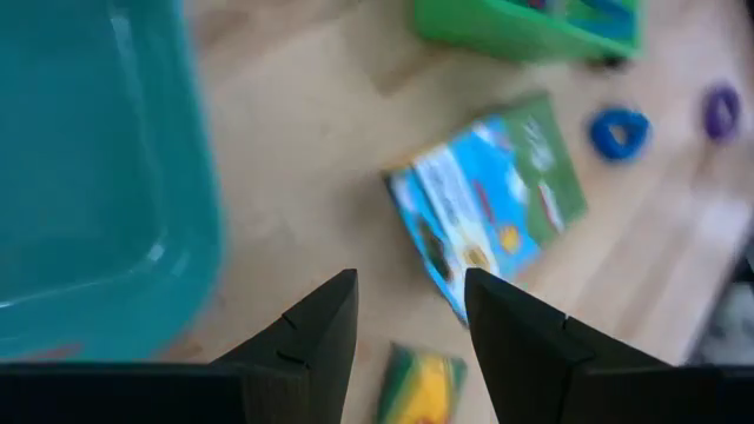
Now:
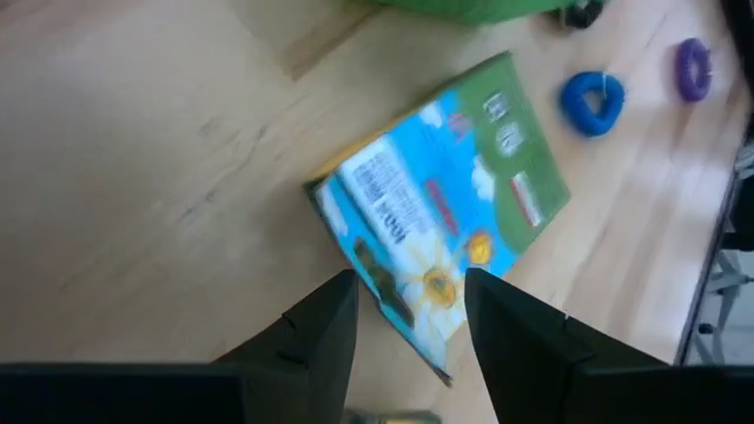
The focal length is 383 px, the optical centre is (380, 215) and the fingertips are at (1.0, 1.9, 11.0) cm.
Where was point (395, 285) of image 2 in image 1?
[443, 252]
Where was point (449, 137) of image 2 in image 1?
[495, 150]
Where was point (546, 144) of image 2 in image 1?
[571, 165]
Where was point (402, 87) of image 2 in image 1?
[461, 109]
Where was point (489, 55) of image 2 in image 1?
[531, 94]
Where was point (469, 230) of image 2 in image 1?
[502, 222]
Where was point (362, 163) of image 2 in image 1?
[430, 161]
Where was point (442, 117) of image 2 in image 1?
[491, 135]
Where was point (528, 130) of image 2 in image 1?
[557, 152]
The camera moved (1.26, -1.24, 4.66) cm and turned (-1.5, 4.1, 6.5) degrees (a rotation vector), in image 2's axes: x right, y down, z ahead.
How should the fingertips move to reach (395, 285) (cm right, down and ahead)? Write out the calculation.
In image 1: (443, 252)
Lens distortion: small
Without the rotation = (443, 252) rotated by (1.5, -4.1, -6.5) degrees = (418, 236)
Parallax in y = 236 − 285 = -49 px
Pixels from centre = 236 − 215 = 21 px
Depth = (focal length × move down − pixels from centre × move ahead) ÷ parallax = (383 × (-1.24) − 21 × 4.66) ÷ (-49) = (-474.92 − 97.86) ÷ (-49) = -572.78 ÷ (-49) = 11.7 cm
Right of the camera = (x − centre x) × depth ÷ focal length = (395 − 380) × 11.7 ÷ 383 = 0.5 cm
Down from the camera = (y − centre y) × depth ÷ focal length = (285 − 215) × 11.7 ÷ 383 = 2.1 cm
From the fingertips = (right, down, depth) − fingertips = (0.5, 2.1, 11.7) − (1.0, 1.9, 11.0) = (-0.5, 0.2, 0.7) cm
Would closing now pinch that exact spot? maybe
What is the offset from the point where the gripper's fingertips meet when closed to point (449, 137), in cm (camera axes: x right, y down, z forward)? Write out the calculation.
In image 1: (495, 150)
Lens distortion: small
Without the rotation = (495, 150) rotated by (1.5, -4.1, -6.5) degrees = (458, 130)
Parallax in x = 458 − 449 = 9 px, too small to triangulate
Estimated depth ≈ 13.4 cm
Right of the camera = (x − centre x) × depth ÷ focal length = (449 − 380) × 13.4 ÷ 383 = 2.4 cm
Down from the camera = (y − centre y) × depth ÷ focal length = (137 − 215) × 13.4 ÷ 383 = -2.7 cm
From the fingertips = (right, down, depth) − fingertips = (2.4, -2.7, 13.4) − (1.0, 1.9, 11.0) = (1.4, -4.6, 2.4) cm
Would closing now pinch that exact spot? no
